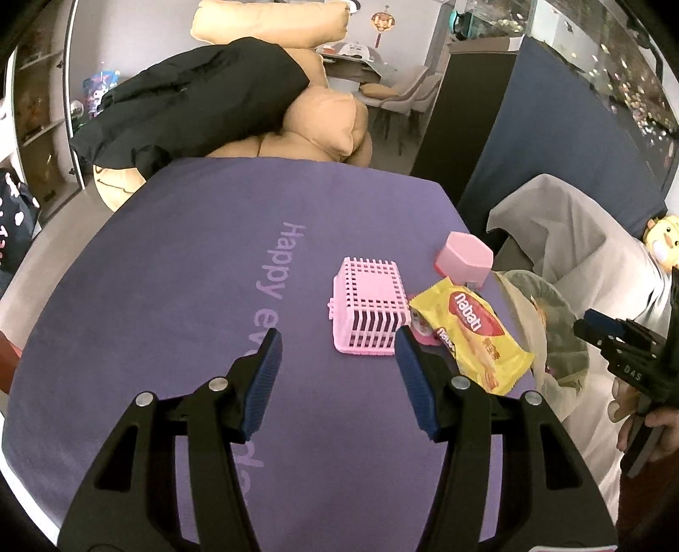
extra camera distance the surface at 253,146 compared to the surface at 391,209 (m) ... 0.197
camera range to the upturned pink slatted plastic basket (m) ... 0.175
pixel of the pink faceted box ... 465,257
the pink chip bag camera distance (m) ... Not visible.
